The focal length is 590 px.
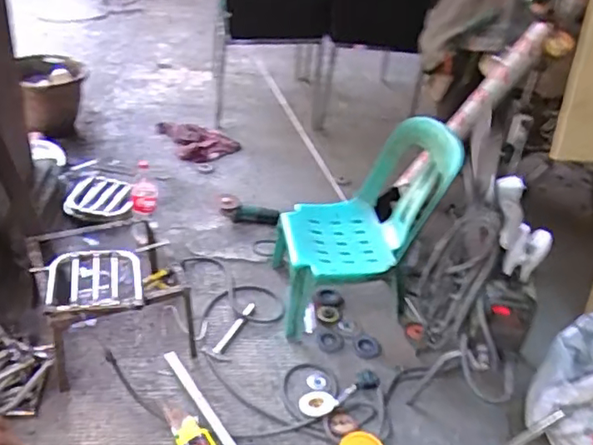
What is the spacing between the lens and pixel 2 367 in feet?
5.382

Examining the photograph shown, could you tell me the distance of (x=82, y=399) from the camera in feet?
5.555

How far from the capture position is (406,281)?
207.5cm

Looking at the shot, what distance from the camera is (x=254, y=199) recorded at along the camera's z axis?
2.630 meters

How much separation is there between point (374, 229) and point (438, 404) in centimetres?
59.0

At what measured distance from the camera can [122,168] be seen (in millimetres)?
2692

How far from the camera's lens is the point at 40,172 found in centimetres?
230.6

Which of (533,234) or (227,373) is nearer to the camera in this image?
(533,234)

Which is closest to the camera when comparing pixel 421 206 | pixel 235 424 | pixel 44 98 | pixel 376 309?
pixel 235 424

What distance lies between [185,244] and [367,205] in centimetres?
71.9

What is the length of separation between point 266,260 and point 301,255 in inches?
11.82

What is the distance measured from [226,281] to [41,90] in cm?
125.2

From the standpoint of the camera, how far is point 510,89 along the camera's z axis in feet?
6.797

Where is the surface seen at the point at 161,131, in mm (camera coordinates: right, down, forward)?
(-657, -443, 2884)

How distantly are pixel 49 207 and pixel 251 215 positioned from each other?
0.777 meters

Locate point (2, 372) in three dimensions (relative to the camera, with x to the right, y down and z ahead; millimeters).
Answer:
(-804, 408, 1621)

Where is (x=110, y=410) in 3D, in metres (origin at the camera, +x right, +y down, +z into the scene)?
(-0.514, 0.518, 1.638)

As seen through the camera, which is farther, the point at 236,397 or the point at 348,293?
the point at 348,293

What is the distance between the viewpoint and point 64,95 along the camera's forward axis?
2.671 metres

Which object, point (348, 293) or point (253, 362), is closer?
point (253, 362)

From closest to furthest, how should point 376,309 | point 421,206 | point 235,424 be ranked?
1. point 235,424
2. point 421,206
3. point 376,309

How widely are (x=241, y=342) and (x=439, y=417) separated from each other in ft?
2.115

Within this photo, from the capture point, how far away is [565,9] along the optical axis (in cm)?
182.4
